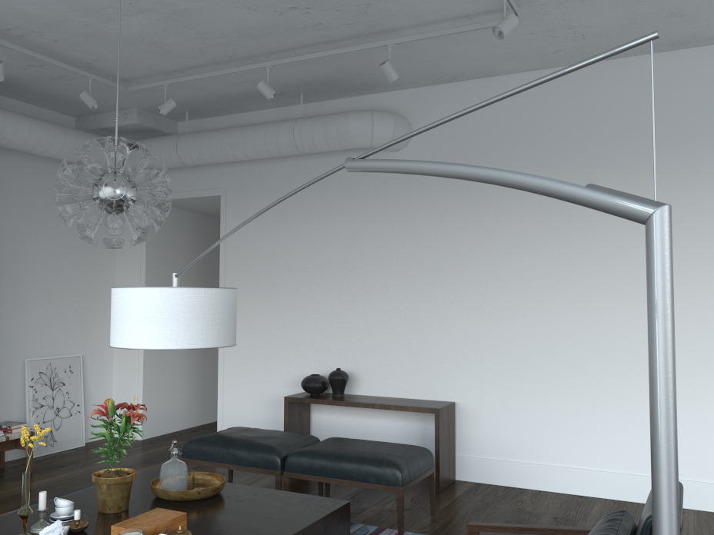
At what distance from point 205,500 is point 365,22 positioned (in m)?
3.04

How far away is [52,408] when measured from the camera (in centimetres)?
635

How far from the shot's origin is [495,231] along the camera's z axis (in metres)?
5.41

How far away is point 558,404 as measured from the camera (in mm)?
5145

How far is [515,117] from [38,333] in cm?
467

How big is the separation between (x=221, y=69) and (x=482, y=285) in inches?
105

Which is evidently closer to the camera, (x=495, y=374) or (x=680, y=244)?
(x=680, y=244)

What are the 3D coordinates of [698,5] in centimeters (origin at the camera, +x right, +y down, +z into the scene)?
(208, -160, 415)

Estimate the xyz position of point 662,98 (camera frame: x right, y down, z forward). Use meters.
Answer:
(2.20, -1.22, 4.92)

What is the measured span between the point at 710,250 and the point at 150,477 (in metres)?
3.95

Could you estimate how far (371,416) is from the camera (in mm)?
5812

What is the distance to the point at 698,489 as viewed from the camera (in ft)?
15.4

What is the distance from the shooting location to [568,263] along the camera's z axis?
5.16m

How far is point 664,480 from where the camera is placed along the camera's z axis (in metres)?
0.76

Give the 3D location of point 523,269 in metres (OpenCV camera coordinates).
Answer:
(1.29, 0.01, 5.30)

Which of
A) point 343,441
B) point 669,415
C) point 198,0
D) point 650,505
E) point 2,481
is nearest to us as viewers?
point 669,415

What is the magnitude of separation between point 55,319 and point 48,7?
327 cm

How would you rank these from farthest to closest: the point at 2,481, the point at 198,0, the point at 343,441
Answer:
the point at 2,481 > the point at 343,441 > the point at 198,0

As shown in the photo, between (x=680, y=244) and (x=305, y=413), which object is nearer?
(x=680, y=244)

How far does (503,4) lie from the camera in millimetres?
4140

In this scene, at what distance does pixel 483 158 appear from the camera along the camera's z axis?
548cm

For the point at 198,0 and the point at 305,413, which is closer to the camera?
the point at 198,0

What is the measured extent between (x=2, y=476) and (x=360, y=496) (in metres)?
2.91
